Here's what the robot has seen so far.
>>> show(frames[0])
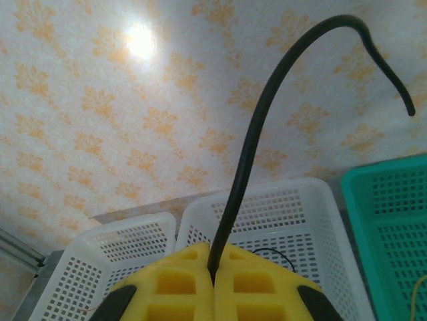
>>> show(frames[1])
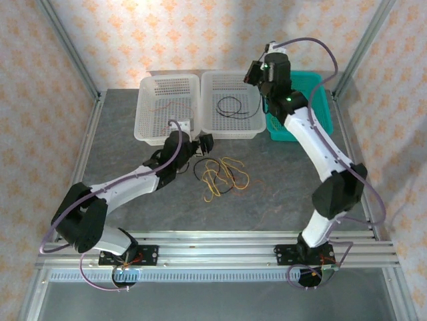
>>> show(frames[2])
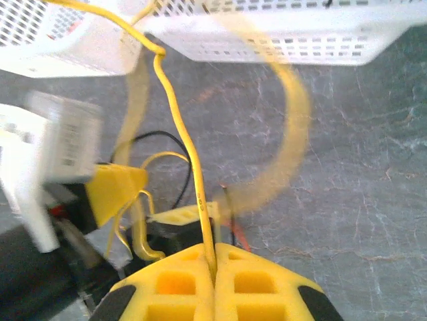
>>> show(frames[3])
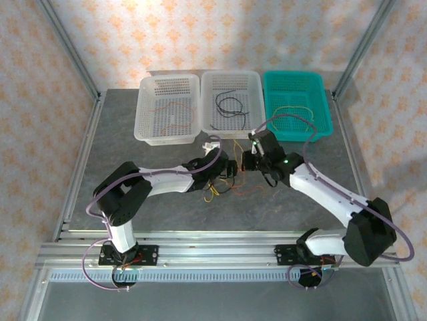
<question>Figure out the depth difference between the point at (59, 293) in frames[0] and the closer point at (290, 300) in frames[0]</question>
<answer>43 cm</answer>
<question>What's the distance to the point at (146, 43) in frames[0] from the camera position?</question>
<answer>32 cm</answer>
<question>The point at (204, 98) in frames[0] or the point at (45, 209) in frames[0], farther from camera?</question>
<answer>the point at (45, 209) in frames[0]</answer>
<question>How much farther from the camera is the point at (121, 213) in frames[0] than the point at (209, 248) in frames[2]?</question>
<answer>50 cm</answer>
